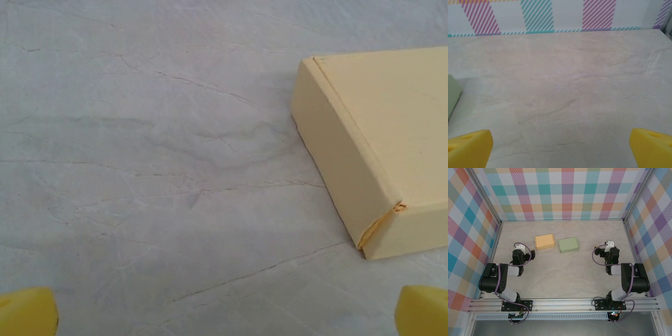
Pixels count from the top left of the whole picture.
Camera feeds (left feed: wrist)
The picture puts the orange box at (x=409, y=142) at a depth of 156 mm.
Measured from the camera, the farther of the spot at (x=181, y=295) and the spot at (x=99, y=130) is the spot at (x=99, y=130).
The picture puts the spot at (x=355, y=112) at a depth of 166 mm.
